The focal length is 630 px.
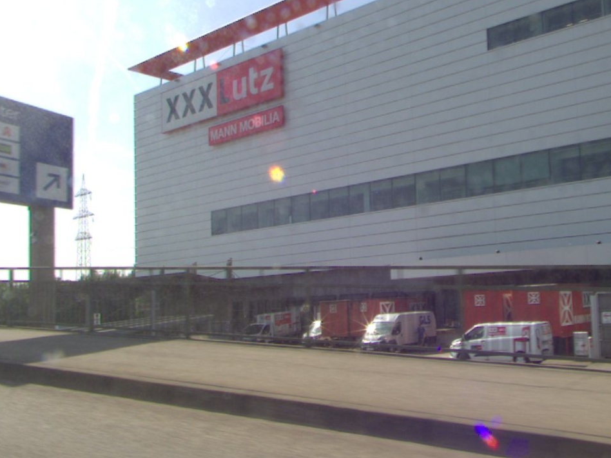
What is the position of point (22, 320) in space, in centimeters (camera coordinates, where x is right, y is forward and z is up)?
(-578, 1364, -184)

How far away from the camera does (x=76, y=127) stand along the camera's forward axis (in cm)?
1483

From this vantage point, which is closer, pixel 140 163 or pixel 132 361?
pixel 132 361

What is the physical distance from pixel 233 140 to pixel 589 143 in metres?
35.0

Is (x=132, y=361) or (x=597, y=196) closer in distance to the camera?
(x=132, y=361)

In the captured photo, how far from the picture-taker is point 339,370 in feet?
24.7

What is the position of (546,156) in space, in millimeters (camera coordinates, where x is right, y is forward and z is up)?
(16641, 42470, 4844)

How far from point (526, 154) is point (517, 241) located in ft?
19.3

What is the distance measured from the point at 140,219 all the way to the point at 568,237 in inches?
1934

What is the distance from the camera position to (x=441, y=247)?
4733cm

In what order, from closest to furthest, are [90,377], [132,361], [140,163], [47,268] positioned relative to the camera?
[90,377]
[132,361]
[47,268]
[140,163]

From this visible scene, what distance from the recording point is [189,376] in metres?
7.27

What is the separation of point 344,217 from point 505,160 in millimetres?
15022

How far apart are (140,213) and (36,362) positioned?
67616 millimetres

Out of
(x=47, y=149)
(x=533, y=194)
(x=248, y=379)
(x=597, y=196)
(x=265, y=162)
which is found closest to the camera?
(x=248, y=379)

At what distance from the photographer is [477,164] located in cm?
4566

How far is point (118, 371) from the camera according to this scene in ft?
25.6

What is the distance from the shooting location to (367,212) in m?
52.4

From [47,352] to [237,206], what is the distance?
54.0m

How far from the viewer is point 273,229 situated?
59658 mm

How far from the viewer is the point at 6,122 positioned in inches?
531

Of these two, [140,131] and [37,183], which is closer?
[37,183]

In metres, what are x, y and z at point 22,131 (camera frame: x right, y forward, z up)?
(-5.74, 13.75, 1.90)
